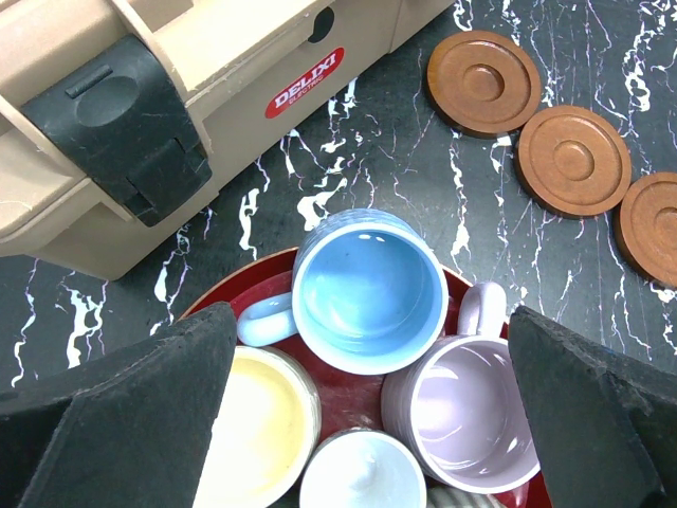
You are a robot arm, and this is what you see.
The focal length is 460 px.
If the screen darkens row by row starting at the top, which of the light blue mug @ 365,304 or the mauve mug @ 450,402 goes dark first? Format: JSON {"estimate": "the light blue mug"}
Scanning the photo from its left edge to its right, does the centre come before or after the mauve mug @ 450,402? Format: JSON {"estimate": "before"}
For a narrow frame that holds only half the photo, right or left, which half should go in so the wooden coaster @ 574,163 is included? Format: JSON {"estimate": "right"}
Would the test x < width / 2 evaluate to true for the wooden coaster @ 574,163? Format: JSON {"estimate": "no"}
